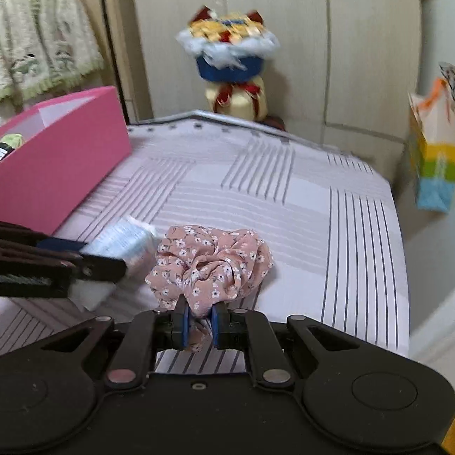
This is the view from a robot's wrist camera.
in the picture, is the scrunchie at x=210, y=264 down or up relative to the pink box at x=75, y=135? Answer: Down.
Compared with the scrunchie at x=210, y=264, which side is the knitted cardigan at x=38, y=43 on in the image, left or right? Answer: Left.
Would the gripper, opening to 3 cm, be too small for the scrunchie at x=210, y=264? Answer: Yes.
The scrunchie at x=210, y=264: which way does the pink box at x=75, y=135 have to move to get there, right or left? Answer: Right.
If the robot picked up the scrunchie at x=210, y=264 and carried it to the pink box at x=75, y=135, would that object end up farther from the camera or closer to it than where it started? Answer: Farther.
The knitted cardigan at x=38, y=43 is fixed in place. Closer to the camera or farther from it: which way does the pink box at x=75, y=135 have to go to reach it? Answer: Farther.
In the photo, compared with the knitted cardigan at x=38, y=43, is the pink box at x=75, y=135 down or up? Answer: Down.
